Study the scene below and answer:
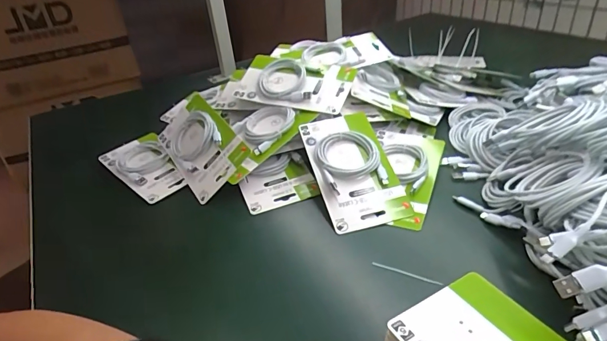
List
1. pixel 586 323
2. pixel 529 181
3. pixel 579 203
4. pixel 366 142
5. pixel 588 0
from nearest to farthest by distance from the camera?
1. pixel 586 323
2. pixel 579 203
3. pixel 529 181
4. pixel 366 142
5. pixel 588 0

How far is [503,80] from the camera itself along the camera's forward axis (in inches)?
28.65

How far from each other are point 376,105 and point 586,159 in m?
0.29

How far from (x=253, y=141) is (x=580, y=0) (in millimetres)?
1439

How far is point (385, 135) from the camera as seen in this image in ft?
1.95

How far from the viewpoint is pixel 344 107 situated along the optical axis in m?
0.61

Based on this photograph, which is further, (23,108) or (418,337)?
(23,108)

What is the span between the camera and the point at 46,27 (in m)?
1.25

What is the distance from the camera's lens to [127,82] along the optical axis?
4.881 ft

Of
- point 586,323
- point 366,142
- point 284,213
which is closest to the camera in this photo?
point 586,323

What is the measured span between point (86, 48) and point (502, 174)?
1.38 metres

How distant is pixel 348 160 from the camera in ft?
1.75

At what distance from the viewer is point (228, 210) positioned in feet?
1.77

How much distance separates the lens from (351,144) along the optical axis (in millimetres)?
540

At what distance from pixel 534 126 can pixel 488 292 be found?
0.26 metres

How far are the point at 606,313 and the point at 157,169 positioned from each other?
55.6 centimetres

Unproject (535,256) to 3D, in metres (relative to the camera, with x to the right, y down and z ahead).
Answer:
(0.233, 0.086, 0.393)

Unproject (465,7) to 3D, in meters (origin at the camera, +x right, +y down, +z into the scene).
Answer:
(0.744, -0.752, 1.802)

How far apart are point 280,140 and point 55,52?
114.8 centimetres

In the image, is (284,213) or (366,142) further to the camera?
(284,213)

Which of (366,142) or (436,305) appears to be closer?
(436,305)

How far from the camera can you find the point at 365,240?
0.70 metres

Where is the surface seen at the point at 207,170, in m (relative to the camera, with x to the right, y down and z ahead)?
(-0.136, 0.000, 0.559)
